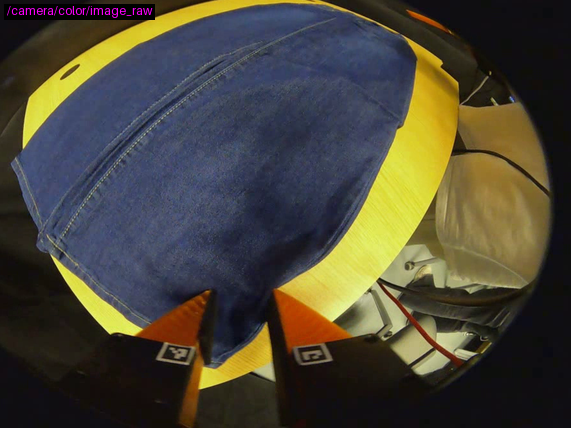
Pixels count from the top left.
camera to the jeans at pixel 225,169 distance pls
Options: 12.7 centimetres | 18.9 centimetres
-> 12.7 centimetres
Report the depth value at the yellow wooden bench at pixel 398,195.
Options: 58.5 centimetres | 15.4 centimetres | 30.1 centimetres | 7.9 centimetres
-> 15.4 centimetres
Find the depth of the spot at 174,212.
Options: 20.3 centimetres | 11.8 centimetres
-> 11.8 centimetres
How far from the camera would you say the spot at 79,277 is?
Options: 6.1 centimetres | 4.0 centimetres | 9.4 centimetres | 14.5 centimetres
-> 9.4 centimetres
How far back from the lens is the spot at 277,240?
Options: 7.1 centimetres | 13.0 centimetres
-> 13.0 centimetres
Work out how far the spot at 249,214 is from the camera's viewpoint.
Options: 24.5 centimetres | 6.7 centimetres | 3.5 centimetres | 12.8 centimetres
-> 12.8 centimetres
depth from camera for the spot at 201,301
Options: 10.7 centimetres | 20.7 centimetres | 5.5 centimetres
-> 10.7 centimetres
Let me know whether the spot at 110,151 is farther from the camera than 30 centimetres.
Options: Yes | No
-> No
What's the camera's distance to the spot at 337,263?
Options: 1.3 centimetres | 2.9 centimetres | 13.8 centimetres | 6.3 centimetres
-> 13.8 centimetres
